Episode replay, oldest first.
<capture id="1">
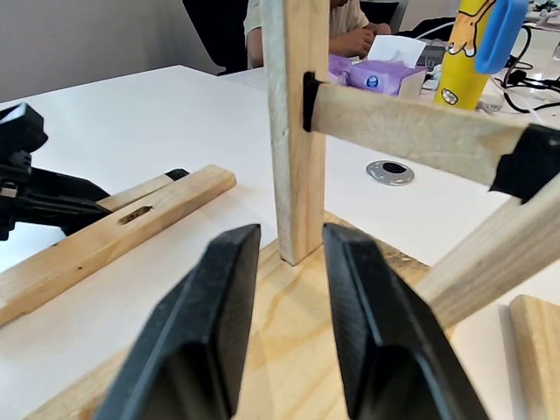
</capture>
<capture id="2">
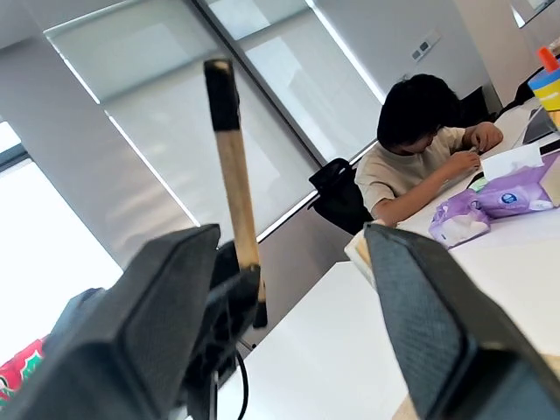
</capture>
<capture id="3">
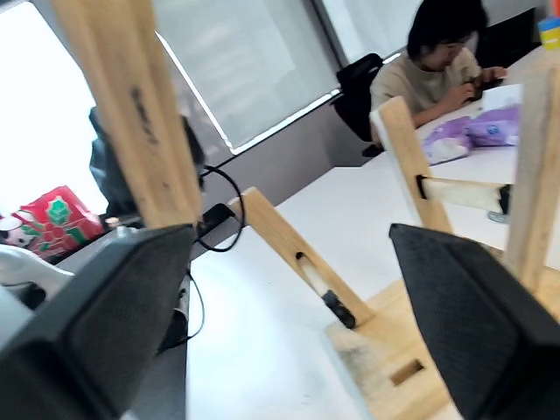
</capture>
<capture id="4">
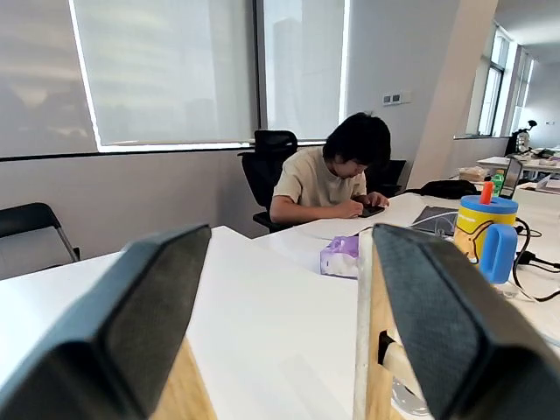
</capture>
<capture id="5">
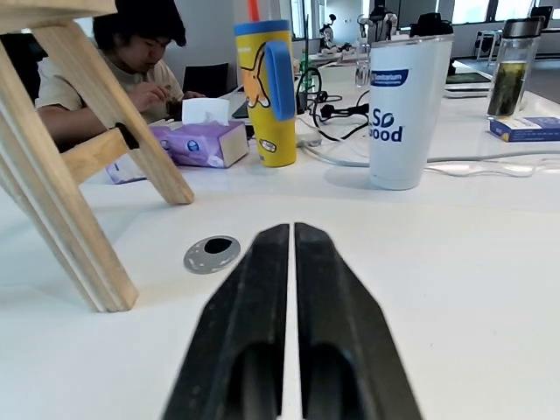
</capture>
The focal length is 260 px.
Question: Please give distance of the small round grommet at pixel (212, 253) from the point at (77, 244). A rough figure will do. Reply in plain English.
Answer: As the crow flies, the small round grommet at pixel (212, 253) to the point at (77, 244) is 11 cm.

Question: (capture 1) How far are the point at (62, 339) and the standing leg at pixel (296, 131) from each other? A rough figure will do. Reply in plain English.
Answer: A straight line from the point at (62, 339) to the standing leg at pixel (296, 131) would be 21 cm long.

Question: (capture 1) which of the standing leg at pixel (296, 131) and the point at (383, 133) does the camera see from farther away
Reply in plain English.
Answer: Of the standing leg at pixel (296, 131) and the point at (383, 133), the more distant from the viewpoint is the standing leg at pixel (296, 131).

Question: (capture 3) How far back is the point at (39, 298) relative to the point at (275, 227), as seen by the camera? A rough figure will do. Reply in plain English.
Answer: The extra depth of the point at (39, 298) over the point at (275, 227) is 6 cm.

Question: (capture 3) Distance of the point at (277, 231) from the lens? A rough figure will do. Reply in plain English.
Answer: From the lens, the point at (277, 231) is about 29 cm away.

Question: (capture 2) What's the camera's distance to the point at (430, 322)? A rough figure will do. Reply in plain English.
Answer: The estimated depth of the point at (430, 322) from the camera is 6 cm.

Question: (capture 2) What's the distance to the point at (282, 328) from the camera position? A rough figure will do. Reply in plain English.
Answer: The depth at the point at (282, 328) is 83 cm.

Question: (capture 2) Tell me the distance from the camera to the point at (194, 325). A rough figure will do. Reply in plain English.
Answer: The point at (194, 325) has a depth from the camera of 8 cm.

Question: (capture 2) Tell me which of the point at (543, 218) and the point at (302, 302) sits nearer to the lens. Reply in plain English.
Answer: Weighing the point at (543, 218) against the point at (302, 302) for camera distance, the nearer is the point at (543, 218).

